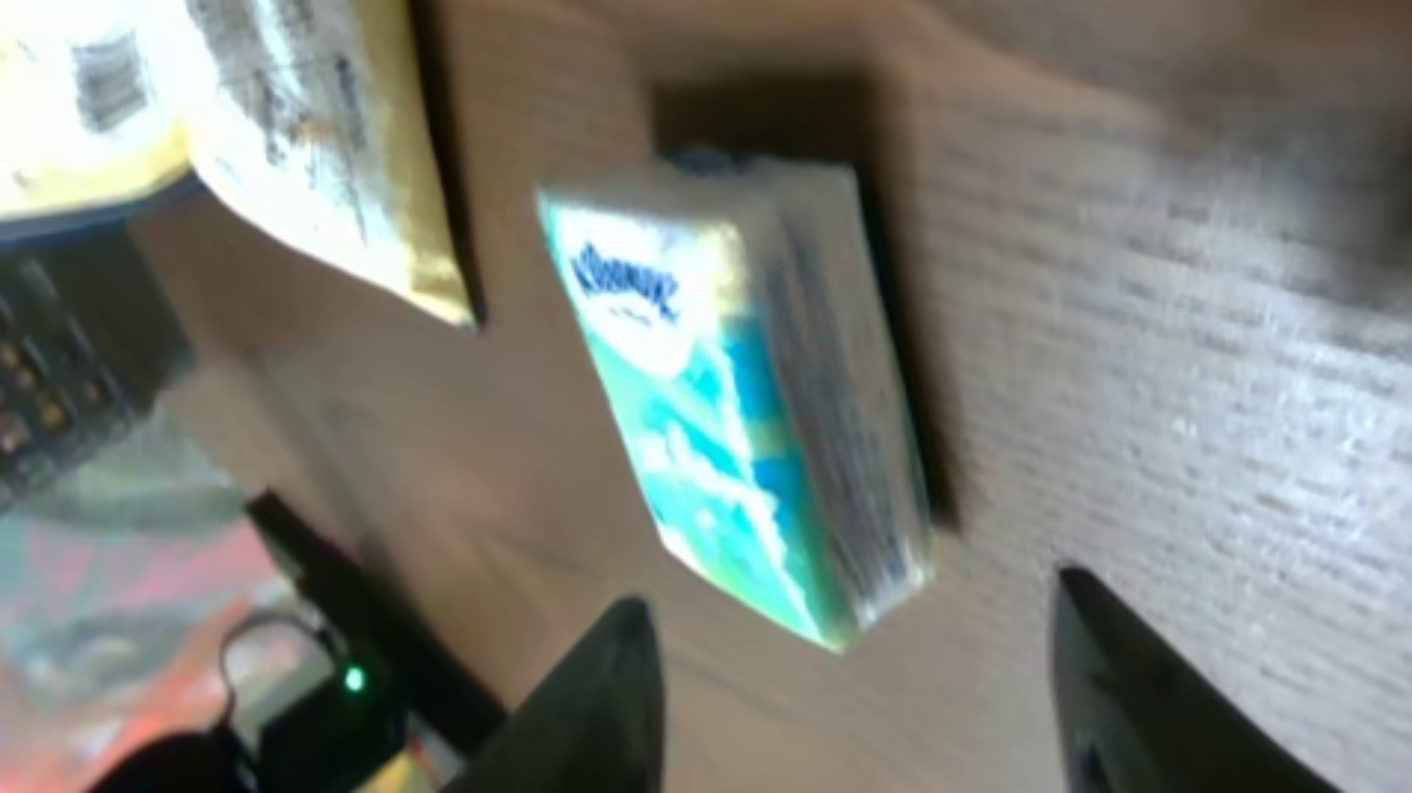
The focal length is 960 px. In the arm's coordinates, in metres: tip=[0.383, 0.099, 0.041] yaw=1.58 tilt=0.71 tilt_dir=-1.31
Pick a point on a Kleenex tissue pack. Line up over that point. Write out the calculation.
Kleenex tissue pack: pixel (711, 261)
Spot straight below the gripper: (1085, 392)
Error right in the picture ≈ -0.039 m
Error up in the picture ≈ 0.018 m
Picture right, in the arm's axes = (cos(yaw), sin(yaw)) = (cos(1.58), sin(1.58)) = (-0.009, 1.000)
Picture up, in the arm's axes = (-sin(yaw), cos(yaw)) = (-1.000, -0.009)
Move = error right × picture right + error up × picture up = -0.039 × (-0.009, 1.000) + 0.018 × (-1.000, -0.009) = (-0.018, -0.039) m
New position = tip + move = (0.383, 0.099) + (-0.018, -0.039) = (0.365, 0.060) m
Length of the move = √((-0.018)² + (-0.039)²) = 0.043 m
Lined up already (within 0.02 m)? 0.043 ≥ 0.02, so no
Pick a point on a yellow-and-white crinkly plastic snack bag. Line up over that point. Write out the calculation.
Yellow-and-white crinkly plastic snack bag: pixel (187, 1)
Spot straight below the gripper: (1085, 392)
Error right in the picture ≈ -0.143 m
Error up in the picture ≈ 0.035 m
Picture right, in the arm's axes = (cos(yaw), sin(yaw)) = (cos(1.58), sin(1.58)) = (-0.009, 1.000)
Picture up, in the arm's axes = (-sin(yaw), cos(yaw)) = (-1.000, -0.009)
Move = error right × picture right + error up × picture up = -0.143 × (-0.009, 1.000) + 0.035 × (-1.000, -0.009) = (-0.034, -0.143) m
New position = tip + move = (0.383, 0.099) + (-0.034, -0.143) = (0.349, -0.044) m
Length of the move = √((-0.034)² + (-0.143)²) = 0.147 m
Lined up already (within 0.02 m)? 0.147 ≥ 0.02, so no
